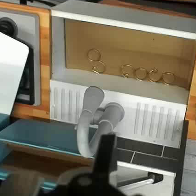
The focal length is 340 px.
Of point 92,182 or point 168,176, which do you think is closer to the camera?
point 92,182

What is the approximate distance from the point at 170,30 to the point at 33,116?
40.9cm

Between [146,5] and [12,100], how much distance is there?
53.2cm

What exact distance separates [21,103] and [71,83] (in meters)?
0.148

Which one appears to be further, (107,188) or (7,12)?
(7,12)

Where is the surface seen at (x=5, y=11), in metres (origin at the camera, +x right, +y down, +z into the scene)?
(-0.202, -0.194, 0.813)

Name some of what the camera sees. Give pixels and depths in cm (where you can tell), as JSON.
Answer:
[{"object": "white sink", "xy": [131, 89], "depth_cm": 82.3}, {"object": "grey faucet", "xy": [99, 117]}]

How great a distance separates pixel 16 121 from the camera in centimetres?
87.9

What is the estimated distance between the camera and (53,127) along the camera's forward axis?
85.4 cm

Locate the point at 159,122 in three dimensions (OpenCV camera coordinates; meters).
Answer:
(0.143, 0.056, 0.776)

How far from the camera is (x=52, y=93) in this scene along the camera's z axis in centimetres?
85.0

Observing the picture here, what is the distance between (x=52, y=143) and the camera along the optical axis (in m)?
0.790

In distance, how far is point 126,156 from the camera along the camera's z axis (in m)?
0.766

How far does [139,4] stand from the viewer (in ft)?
3.683

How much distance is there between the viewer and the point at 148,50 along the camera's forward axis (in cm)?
81.4

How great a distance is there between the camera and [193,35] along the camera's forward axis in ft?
2.323

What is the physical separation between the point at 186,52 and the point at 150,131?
8.14 inches

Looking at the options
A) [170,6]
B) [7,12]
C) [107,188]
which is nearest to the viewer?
[107,188]
